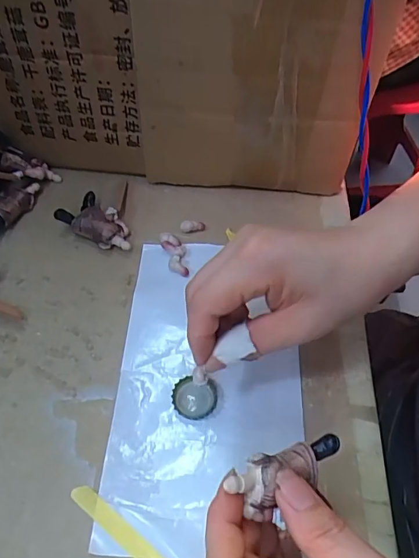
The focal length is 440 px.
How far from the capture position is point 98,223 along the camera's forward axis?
35.0cm

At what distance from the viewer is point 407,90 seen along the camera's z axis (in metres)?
1.006

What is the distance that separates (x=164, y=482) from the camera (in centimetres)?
25.6

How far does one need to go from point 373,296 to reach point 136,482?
171mm

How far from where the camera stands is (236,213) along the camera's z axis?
39.3 centimetres

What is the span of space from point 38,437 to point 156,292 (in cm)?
12.6

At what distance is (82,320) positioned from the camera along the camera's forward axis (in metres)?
0.318

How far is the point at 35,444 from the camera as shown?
26.7cm

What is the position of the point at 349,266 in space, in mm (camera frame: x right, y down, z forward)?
(74, -7, 235)

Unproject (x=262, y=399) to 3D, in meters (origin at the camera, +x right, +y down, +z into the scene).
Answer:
(0.035, 0.079, 0.290)

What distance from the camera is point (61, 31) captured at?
308 mm

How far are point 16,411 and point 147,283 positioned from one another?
0.124m

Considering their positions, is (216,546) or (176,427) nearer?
(216,546)

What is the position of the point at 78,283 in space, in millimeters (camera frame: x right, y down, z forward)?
(-99, 4, 335)

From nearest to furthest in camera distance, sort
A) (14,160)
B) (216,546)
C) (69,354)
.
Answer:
(216,546), (69,354), (14,160)

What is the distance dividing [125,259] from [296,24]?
0.206m

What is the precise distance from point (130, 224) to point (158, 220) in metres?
0.023

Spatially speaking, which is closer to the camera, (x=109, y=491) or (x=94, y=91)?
(x=109, y=491)

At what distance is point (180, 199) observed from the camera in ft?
1.293

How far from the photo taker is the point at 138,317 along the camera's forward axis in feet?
1.047

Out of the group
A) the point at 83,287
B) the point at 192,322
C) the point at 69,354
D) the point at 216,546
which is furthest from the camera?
the point at 83,287

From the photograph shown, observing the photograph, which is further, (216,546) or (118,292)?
(118,292)

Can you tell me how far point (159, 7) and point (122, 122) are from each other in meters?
0.099
